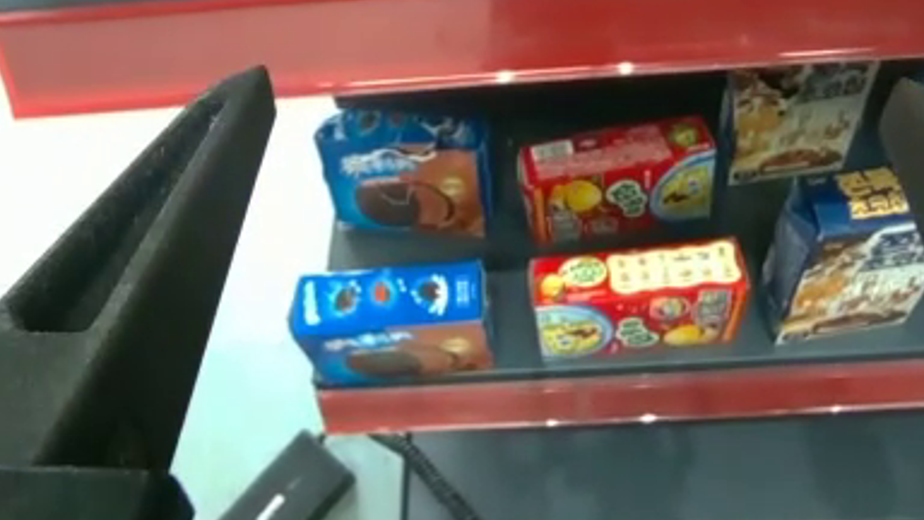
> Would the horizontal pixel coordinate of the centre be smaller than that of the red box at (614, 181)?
Yes.
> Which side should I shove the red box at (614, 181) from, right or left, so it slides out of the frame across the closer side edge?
Left.
